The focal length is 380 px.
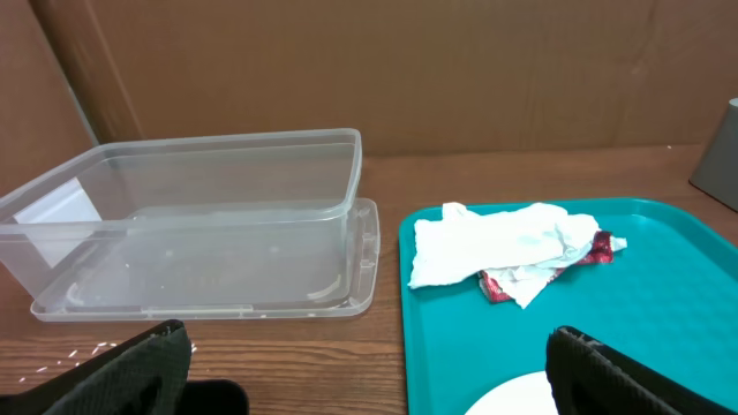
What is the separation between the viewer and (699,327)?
280 mm

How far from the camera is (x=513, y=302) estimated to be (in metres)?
0.317

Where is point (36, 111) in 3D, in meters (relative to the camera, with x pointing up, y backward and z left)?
(0.150, -0.569, 0.514)

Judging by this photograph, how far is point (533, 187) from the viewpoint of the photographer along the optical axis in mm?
489

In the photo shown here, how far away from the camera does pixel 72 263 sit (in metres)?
0.319

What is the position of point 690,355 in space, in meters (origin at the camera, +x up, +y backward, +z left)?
(-0.104, -0.261, -0.225)

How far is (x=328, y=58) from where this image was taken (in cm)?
55.3

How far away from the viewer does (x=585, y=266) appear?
347 millimetres

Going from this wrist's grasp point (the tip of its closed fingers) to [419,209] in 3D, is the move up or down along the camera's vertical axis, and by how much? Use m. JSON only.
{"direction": "up", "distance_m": 0.033}

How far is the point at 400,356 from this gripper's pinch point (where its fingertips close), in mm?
204

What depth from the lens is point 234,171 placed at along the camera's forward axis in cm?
44.6

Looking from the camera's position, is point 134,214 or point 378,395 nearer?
point 378,395

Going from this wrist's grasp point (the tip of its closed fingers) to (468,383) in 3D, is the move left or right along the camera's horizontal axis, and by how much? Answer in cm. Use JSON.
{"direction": "right", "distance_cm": 6.8}

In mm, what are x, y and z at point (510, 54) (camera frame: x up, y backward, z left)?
(218, -528, -197)

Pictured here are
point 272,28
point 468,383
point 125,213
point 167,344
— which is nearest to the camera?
point 167,344

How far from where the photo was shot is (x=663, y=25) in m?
0.495

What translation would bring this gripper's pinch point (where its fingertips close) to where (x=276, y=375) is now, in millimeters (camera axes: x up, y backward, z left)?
(-90, -182, 70)

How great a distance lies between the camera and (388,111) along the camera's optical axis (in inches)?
23.19

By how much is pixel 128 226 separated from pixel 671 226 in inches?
20.04

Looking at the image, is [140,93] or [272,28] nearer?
[272,28]

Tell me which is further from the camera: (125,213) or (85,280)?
(125,213)

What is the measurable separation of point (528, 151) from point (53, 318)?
2.045 ft

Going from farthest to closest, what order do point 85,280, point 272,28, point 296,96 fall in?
1. point 296,96
2. point 272,28
3. point 85,280

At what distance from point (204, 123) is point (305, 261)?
44.0 cm

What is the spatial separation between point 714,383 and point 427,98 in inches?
17.92

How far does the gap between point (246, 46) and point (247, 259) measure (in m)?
0.389

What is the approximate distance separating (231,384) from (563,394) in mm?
198
